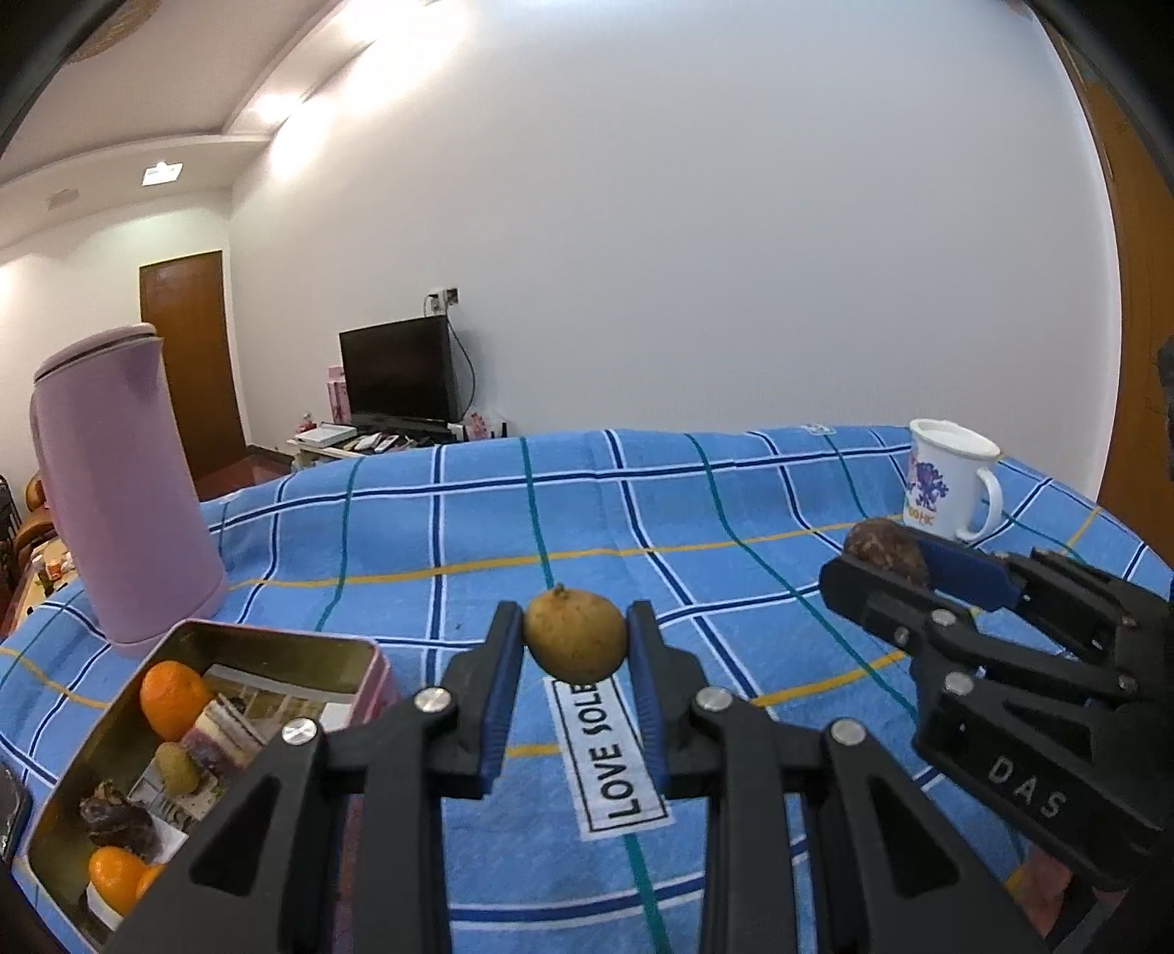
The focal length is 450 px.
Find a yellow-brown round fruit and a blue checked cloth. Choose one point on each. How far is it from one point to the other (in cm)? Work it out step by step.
Yellow-brown round fruit: at (577, 634), depth: about 11.0 cm
Blue checked cloth: at (405, 551), depth: about 32.4 cm
Gap across the image: about 12.9 cm
Depth gap = 32.4 - 11.0 = 21.4 cm
Straight-line distance = sqrt(gap across the image^2 + depth gap^2) = sqrt(12.9^2 + 21.4^2) = 25.0 cm
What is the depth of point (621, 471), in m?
0.38
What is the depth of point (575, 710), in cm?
20.3
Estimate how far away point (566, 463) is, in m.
0.39
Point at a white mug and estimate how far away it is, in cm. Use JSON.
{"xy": [952, 461], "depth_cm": 28.5}
